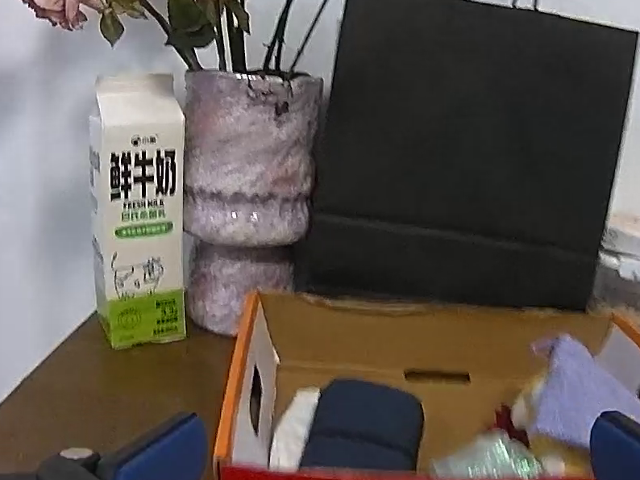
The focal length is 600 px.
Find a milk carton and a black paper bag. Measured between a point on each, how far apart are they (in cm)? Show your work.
Milk carton: at (135, 214), depth: about 46.2 cm
Black paper bag: at (467, 157), depth: about 49.6 cm
Difference in the image plane: about 27.8 cm
Depth difference = 49.6 - 46.2 = 3.4 cm
Straight-line distance = sqrt(difference in the image plane^2 + depth difference^2) = sqrt(27.8^2 + 3.4^2) = 28.0 cm
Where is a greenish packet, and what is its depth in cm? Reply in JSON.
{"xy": [487, 461], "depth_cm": 32.3}
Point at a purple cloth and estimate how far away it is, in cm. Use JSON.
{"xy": [572, 391], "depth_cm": 35.0}
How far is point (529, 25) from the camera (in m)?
0.46
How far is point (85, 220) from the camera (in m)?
0.63
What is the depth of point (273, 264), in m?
0.53
